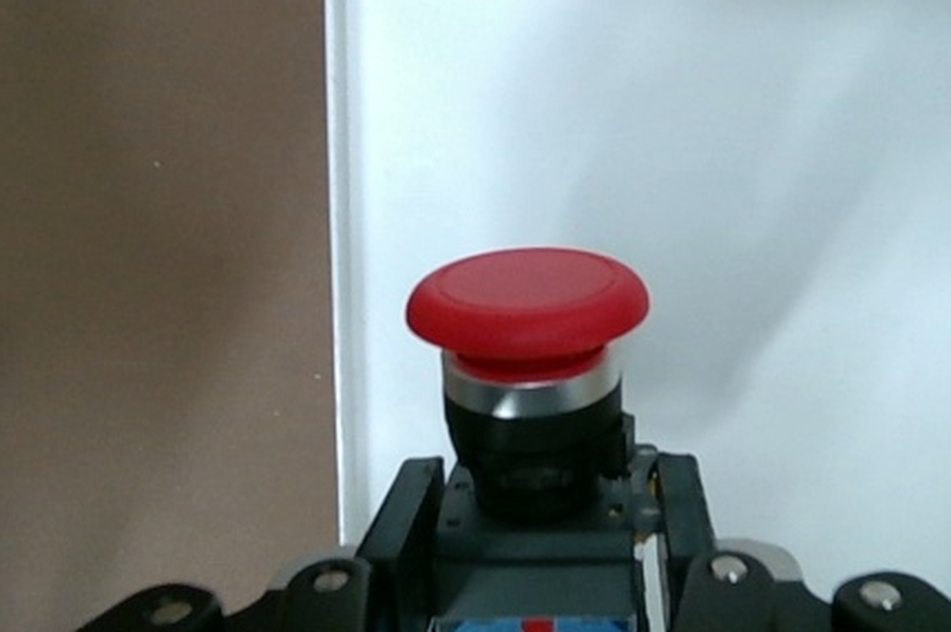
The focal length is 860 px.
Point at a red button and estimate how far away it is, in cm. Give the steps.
Position in the image: (518, 312)
Edge pixels: (408, 314), (644, 314)
Span in the image = 644 - 408 = 236 px
True span ≈ 3.8 cm
Distance = focal length × true span / span in the image = 860 × 3.8 / 236 = 13.8 cm
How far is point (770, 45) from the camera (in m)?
0.246
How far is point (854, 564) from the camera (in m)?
0.287
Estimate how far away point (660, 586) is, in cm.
13.9
